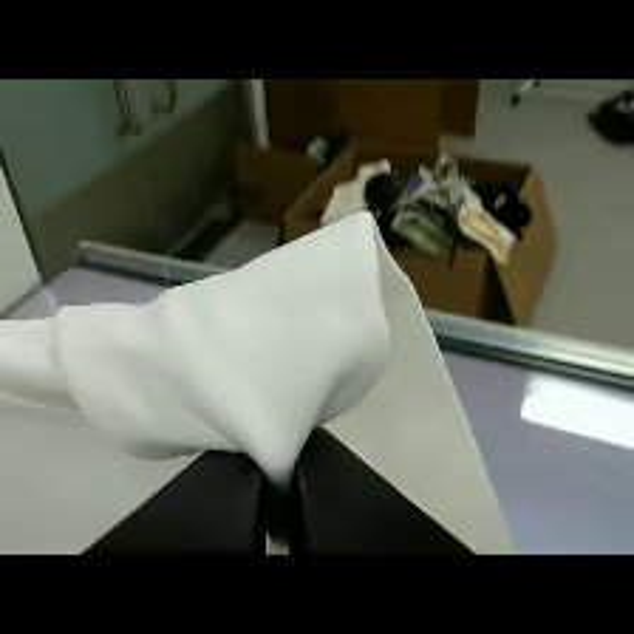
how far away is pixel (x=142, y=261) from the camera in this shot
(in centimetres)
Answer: 91.8 centimetres
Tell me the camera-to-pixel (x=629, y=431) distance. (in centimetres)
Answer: 64.5 centimetres
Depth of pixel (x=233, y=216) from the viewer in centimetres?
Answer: 237.9 centimetres
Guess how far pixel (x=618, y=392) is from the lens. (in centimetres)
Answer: 68.7 centimetres
